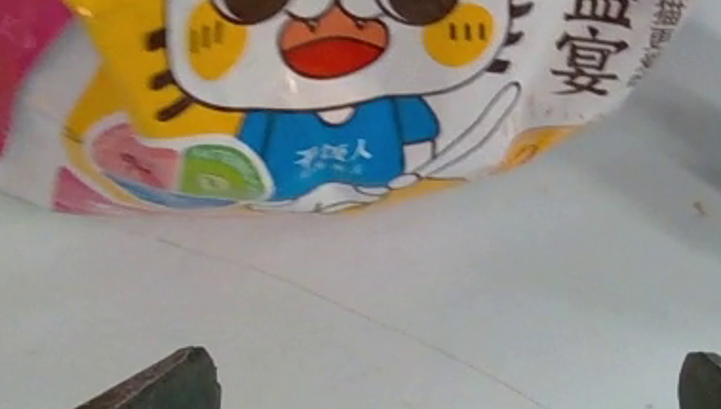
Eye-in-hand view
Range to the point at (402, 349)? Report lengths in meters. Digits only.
0.391
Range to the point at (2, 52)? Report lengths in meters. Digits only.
0.274
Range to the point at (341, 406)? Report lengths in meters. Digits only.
0.376
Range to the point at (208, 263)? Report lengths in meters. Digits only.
0.390
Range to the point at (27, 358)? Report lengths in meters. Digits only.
0.360
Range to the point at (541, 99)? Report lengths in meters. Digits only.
0.300
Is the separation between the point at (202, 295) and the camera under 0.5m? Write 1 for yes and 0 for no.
1
